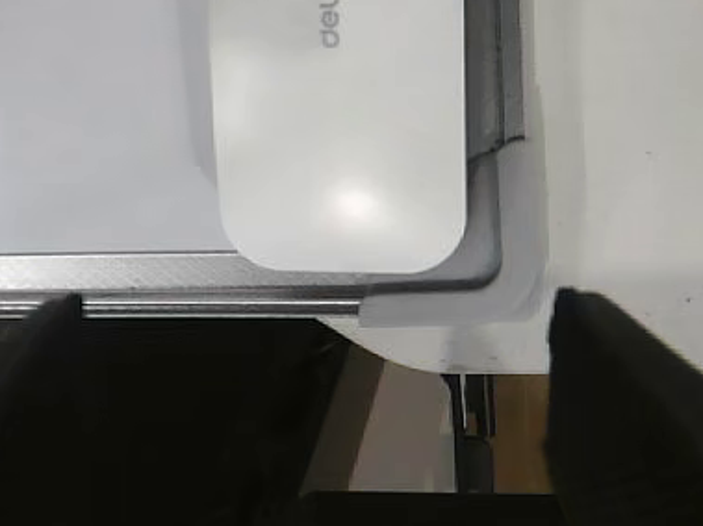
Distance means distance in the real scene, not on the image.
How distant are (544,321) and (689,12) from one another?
0.298ft

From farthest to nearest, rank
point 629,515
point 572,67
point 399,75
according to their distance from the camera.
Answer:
point 572,67
point 399,75
point 629,515

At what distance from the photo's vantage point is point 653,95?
0.239 metres

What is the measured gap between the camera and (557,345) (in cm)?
11.7

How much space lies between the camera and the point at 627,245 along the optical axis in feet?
0.819

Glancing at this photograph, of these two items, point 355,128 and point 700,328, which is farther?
point 700,328

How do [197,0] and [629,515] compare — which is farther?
[197,0]

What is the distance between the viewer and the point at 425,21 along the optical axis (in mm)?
203

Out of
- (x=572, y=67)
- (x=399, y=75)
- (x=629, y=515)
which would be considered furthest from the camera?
(x=572, y=67)

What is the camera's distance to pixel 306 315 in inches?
9.82

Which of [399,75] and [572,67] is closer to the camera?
[399,75]

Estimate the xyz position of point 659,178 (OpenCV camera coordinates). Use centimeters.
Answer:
(8.2, -2.3, 24.4)

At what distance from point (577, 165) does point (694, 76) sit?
3.7 centimetres

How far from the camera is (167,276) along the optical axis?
0.258 meters

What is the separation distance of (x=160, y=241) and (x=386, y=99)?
0.086m

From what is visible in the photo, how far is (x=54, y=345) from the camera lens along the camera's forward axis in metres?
0.106

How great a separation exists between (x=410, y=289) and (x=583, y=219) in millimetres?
51

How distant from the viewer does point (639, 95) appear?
0.240 metres

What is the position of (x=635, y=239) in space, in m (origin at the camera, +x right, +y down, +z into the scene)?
(0.076, -0.007, 0.249)

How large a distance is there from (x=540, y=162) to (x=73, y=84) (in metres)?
0.133

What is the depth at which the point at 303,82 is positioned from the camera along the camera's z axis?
21.0cm

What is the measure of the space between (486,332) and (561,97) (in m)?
0.069

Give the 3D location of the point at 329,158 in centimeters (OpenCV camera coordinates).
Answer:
(-0.5, -2.5, 21.5)
